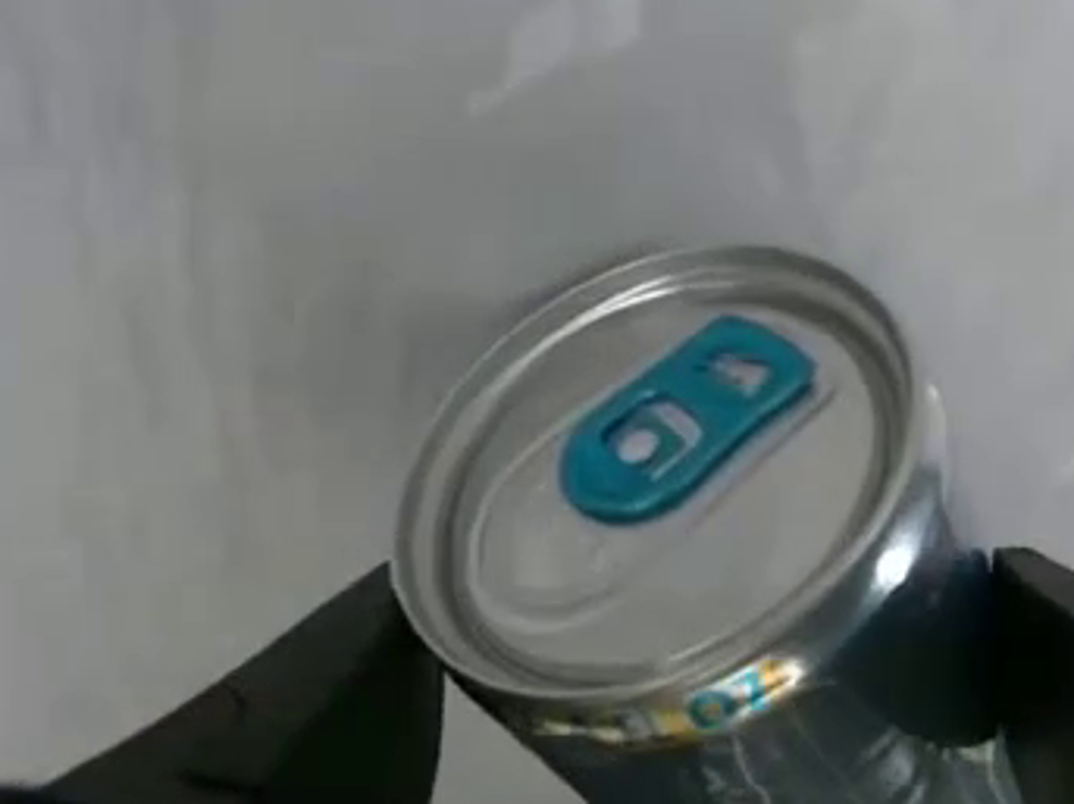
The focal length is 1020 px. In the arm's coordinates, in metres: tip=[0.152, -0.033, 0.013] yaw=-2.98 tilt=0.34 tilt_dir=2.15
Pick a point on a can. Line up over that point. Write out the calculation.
Can: pixel (687, 574)
Where the gripper would land: (712, 613)
Error right in the image: about -0.006 m
Error up in the image: about 0.022 m
Image right, in the arm's axes = (cos(yaw), sin(yaw)) = (cos(-2.98), sin(-2.98)) = (-0.987, -0.161)
Image up, in the arm's axes = (-sin(yaw), cos(yaw)) = (0.161, -0.987)
Move = error right * image right + error up * image up = -0.006 * (-0.987, -0.161) + 0.022 * (0.161, -0.987) = (0.009, -0.021) m
Target = tip + move = (0.152, -0.033) + (0.009, -0.021) = (0.161, -0.054) m
Distance to move = sqrt(0.009^2 + (-0.021)^2) = 0.023 m
Lined up already (within 0.02 m)? 0.023 >= 0.02, so no
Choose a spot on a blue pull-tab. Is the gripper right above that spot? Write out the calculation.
Blue pull-tab: pixel (665, 430)
Where the gripper would land: (712, 613)
Error right in the image: about -0.006 m
Error up in the image: about 0.026 m
Image right, in the arm's axes = (cos(yaw), sin(yaw)) = (cos(-2.98), sin(-2.98)) = (-0.987, -0.161)
Image up, in the arm's axes = (-sin(yaw), cos(yaw)) = (0.161, -0.987)
Move = error right * image right + error up * image up = -0.006 * (-0.987, -0.161) + 0.026 * (0.161, -0.987) = (0.010, -0.025) m
Target = tip + move = (0.152, -0.033) + (0.010, -0.025) = (0.162, -0.058) m
Distance to move = sqrt(0.010^2 + (-0.025)^2) = 0.027 m
Lined up (within 0.02 m)? 0.027 >= 0.02, so no
